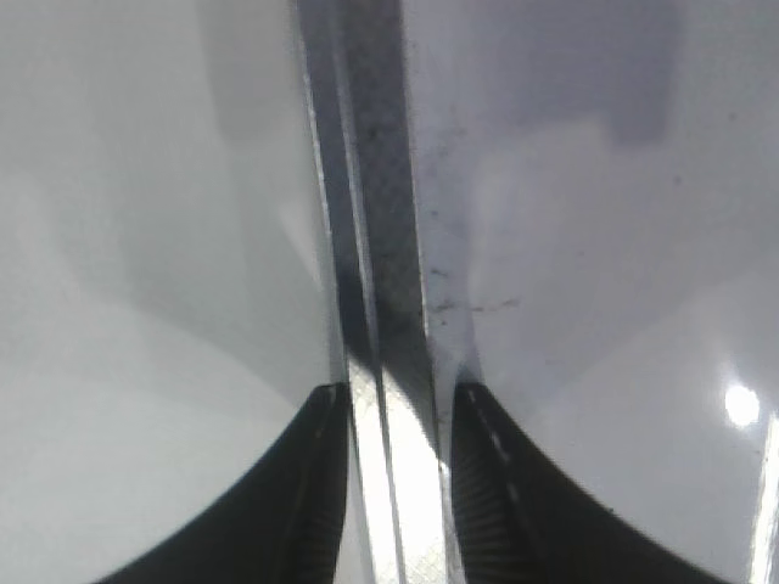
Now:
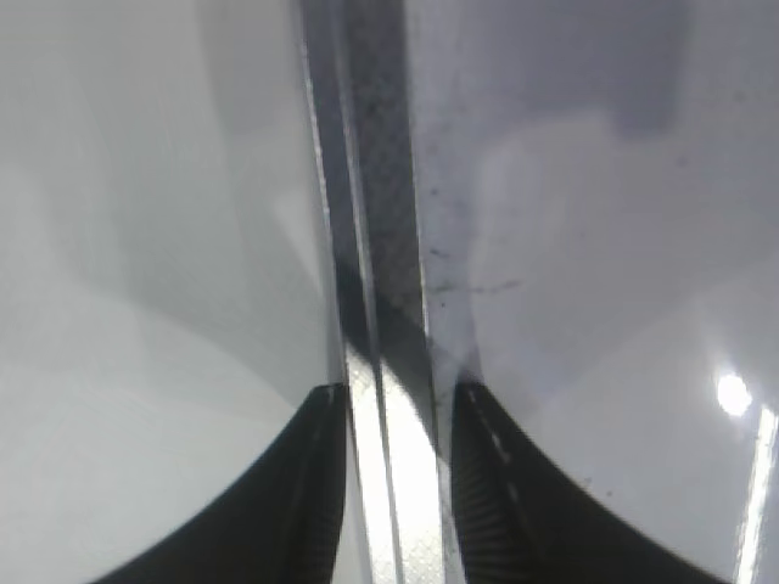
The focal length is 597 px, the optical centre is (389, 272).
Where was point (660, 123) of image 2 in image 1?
[655, 143]
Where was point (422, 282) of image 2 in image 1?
[424, 302]
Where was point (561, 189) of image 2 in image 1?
[559, 208]
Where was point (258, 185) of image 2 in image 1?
[262, 207]
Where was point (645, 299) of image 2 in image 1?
[644, 316]
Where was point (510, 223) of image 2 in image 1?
[510, 242]
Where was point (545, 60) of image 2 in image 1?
[542, 83]
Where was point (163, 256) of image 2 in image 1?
[170, 277]
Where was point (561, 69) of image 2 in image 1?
[557, 93]
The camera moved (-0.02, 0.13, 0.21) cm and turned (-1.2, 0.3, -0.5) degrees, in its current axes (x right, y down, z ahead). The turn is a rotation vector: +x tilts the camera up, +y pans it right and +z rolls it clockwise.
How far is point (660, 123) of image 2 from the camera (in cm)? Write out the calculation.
In image 1: (655, 143)
Lens distortion: small
Corrected for the turn = (655, 143) rotated by (1.2, -0.3, 0.5) degrees = (654, 132)
Disparity in y = 132 − 123 = 9 px, too small to triangulate
Estimated depth ≈ 11.3 cm
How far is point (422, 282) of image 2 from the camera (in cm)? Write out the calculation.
In image 1: (424, 302)
Lens distortion: small
Corrected for the turn = (424, 302) rotated by (1.2, -0.3, 0.5) degrees = (421, 290)
Disparity in y = 290 − 282 = 8 px, too small to triangulate
Estimated depth ≈ 11.8 cm
